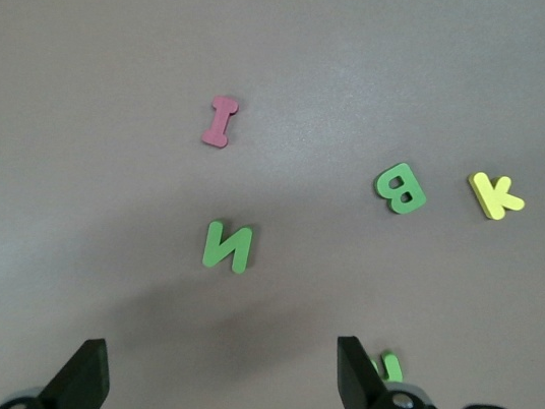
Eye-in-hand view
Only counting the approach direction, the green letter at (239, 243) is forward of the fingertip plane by 10.1 centimeters.
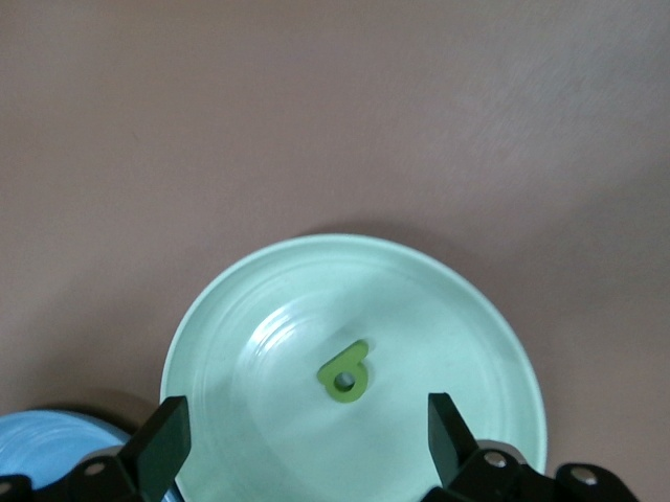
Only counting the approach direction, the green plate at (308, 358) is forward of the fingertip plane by 6.3 centimeters.
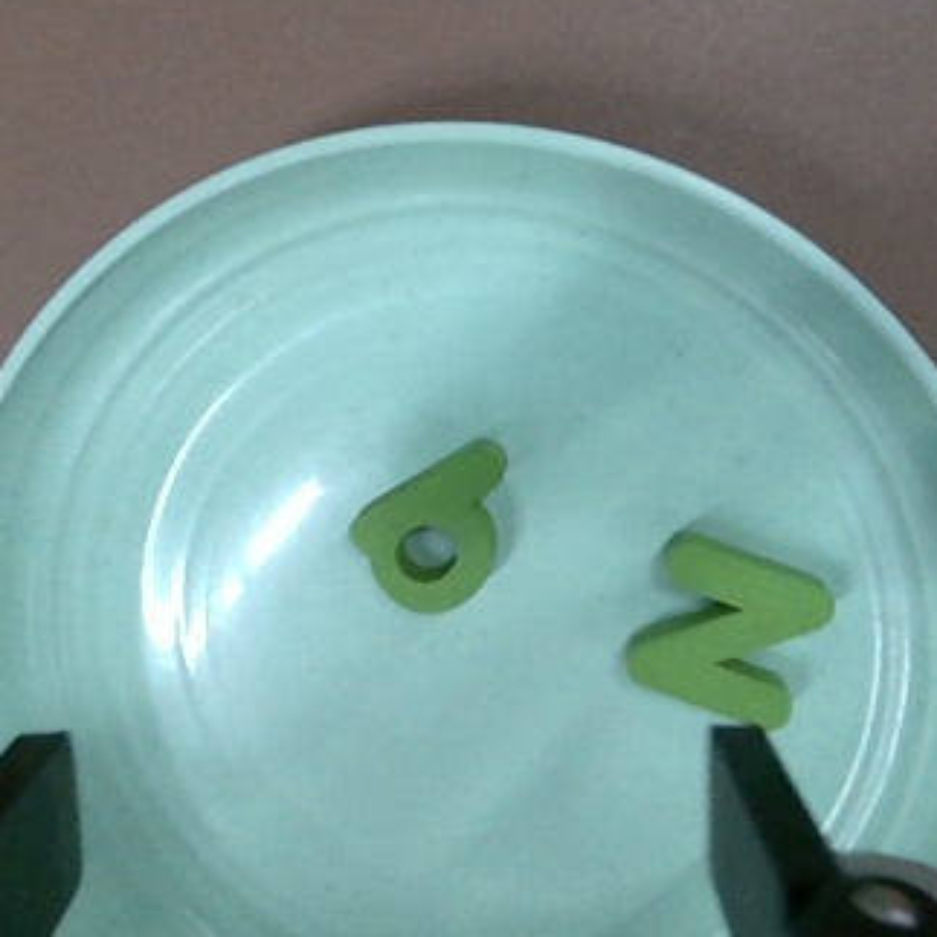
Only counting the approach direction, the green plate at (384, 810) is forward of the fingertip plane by 5.7 centimeters.
